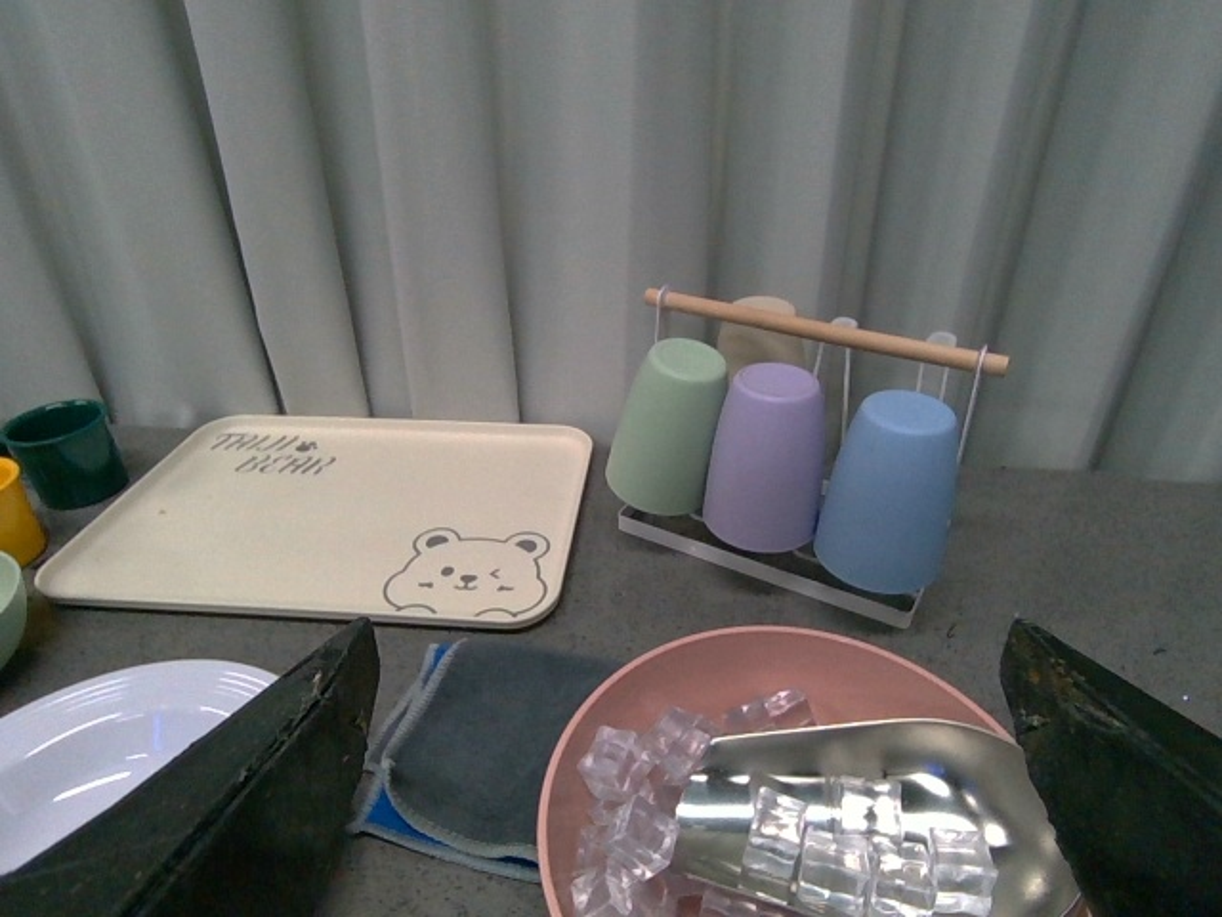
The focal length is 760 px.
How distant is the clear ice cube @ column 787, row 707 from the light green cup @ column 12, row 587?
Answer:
Approximately 47.5cm
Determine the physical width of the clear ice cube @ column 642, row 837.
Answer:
Approximately 2.6cm
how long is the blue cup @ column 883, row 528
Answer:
Approximately 12.1cm
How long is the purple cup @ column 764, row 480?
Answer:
Approximately 12.0cm
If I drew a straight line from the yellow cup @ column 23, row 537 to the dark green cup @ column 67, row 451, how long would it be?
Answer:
Approximately 8.0cm
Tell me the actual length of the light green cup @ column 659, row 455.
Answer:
Approximately 12.1cm
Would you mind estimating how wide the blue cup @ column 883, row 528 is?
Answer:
Approximately 6.9cm
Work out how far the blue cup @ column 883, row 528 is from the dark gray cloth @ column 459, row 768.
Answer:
Approximately 27.0cm
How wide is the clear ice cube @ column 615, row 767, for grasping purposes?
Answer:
Approximately 2.7cm
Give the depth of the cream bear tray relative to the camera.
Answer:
Approximately 61.3cm
